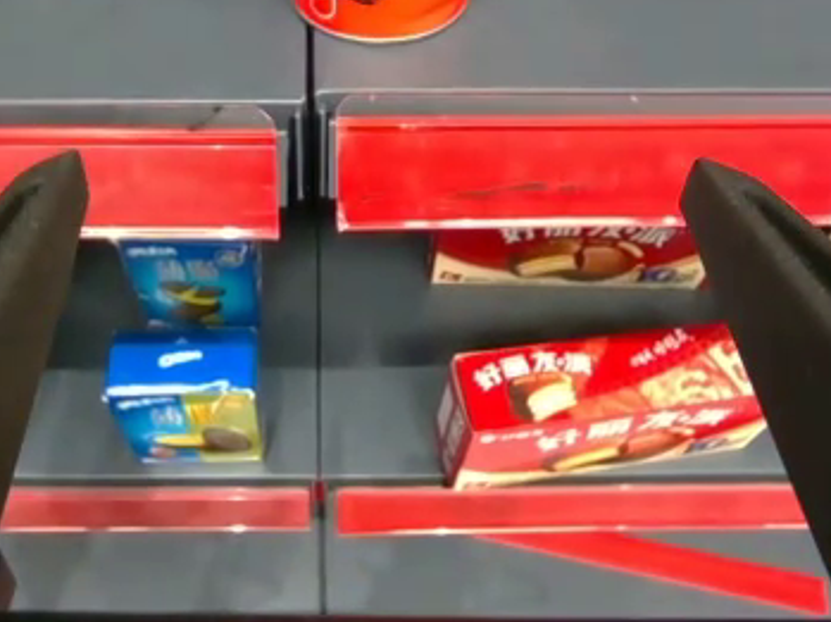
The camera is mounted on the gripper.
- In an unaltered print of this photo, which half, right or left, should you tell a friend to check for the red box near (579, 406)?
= right
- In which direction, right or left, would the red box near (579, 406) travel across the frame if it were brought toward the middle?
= left
